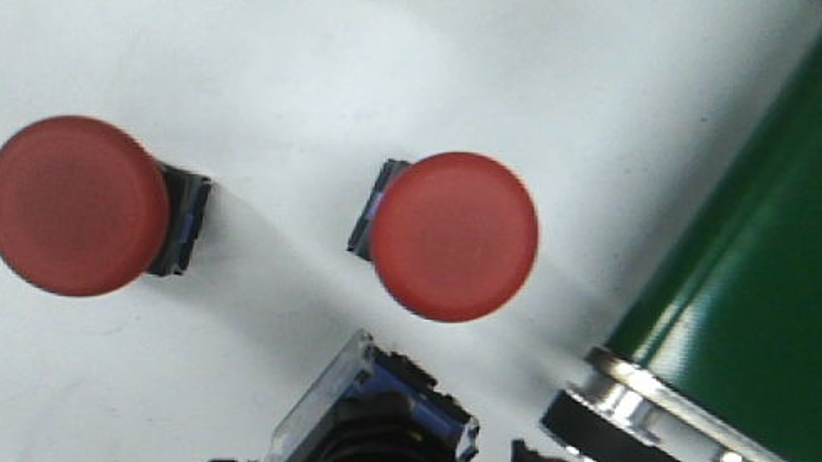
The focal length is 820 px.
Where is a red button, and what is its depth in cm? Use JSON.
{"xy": [76, 196], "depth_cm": 17.4}
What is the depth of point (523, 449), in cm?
13.2
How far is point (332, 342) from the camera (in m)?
0.261
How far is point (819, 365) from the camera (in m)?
0.199
